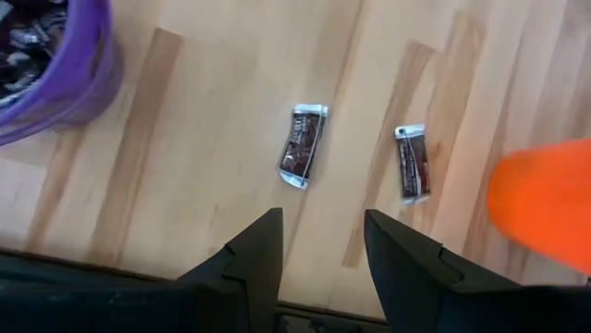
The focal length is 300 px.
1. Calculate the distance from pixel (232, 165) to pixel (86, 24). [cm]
14.4 centimeters.
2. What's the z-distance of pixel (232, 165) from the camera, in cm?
26.6 centimeters.
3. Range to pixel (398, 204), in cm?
30.3 centimeters.
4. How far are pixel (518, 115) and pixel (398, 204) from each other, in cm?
17.6 centimeters.
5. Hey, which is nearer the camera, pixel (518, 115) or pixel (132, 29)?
Pixel (132, 29).
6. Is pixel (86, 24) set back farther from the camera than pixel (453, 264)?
Yes.
